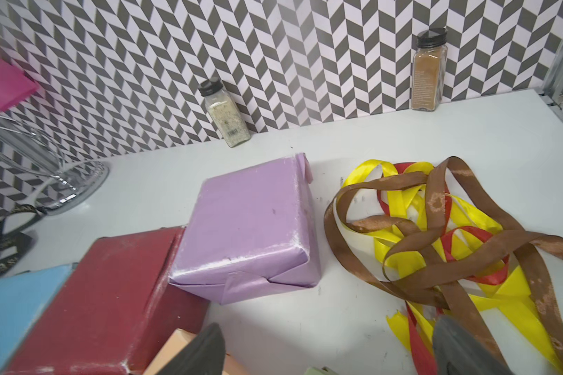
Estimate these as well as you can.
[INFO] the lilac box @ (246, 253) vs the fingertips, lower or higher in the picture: higher
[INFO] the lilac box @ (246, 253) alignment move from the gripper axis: 0.063 m to the left / 0.050 m down
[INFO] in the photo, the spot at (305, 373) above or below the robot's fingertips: below
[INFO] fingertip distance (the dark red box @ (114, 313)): 0.222 m
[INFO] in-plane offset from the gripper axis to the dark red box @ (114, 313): 0.183 m to the left / 0.095 m down
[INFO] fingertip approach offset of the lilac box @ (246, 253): 0.106 m
